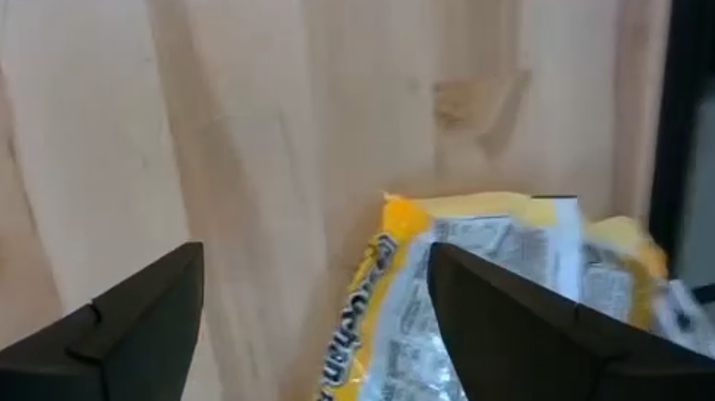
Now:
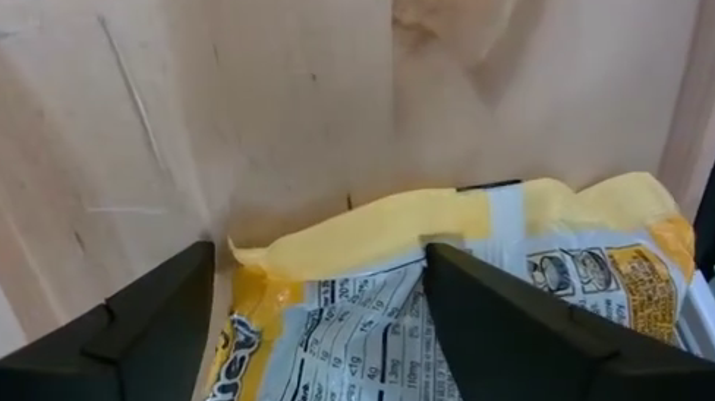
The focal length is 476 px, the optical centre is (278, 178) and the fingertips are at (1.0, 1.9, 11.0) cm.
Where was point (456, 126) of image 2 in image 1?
[474, 175]
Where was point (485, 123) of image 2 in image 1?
[493, 173]
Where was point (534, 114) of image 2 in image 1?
[523, 168]
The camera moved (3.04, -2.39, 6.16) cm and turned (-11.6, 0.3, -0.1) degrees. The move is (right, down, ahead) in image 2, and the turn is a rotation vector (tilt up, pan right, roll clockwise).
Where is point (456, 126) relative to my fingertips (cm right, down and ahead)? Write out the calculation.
In image 1: (474, 175)
Lens distortion: small
Without the rotation = (474, 175) rotated by (11.6, -0.3, 0.1) degrees = (475, 78)
Parallax in y = 78 − 126 = -48 px
Pixels from centre = 78 − 178 = -100 px
Depth = (focal length × move down − pixels from centre × move ahead) ÷ parallax = (476 × (-2.39) − (-100) × 6.16) ÷ (-48) = (-1137.64 − (-616)) ÷ (-48) = -521.64 ÷ (-48) = 10.9 cm
Right of the camera = (x − centre x) × depth ÷ focal length = (456 − 278) × 10.9 ÷ 476 = 4.1 cm
Down from the camera = (y − centre y) × depth ÷ focal length = (126 − 178) × 10.9 ÷ 476 = -1.2 cm
Offset = (right, down, depth) − fingertips = (4.1, -1.2, 10.9) − (1.0, 1.9, 11.0) = (3.1, -3.1, -0.1) cm
Between the fingers? no
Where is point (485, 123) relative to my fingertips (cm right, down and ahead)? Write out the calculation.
In image 1: (493, 173)
Lens distortion: small
Without the rotation = (493, 173) rotated by (11.6, -0.3, 0.1) degrees = (495, 76)
Parallax in y = 76 − 123 = -47 px
Pixels from centre = 76 − 178 = -102 px
Depth = (focal length × move down − pixels from centre × move ahead) ÷ parallax = (476 × (-2.39) − (-102) × 6.16) ÷ (-47) = (-1137.64 − (-628.32)) ÷ (-47) = -509.32 ÷ (-47) = 10.8 cm
Right of the camera = (x − centre x) × depth ÷ focal length = (485 − 278) × 10.8 ÷ 476 = 4.7 cm
Down from the camera = (y − centre y) × depth ÷ focal length = (123 − 178) × 10.8 ÷ 476 = -1.2 cm
Offset = (right, down, depth) − fingertips = (4.7, -1.2, 10.8) − (1.0, 1.9, 11.0) = (3.7, -3.1, -0.2) cm
Between the fingers? no
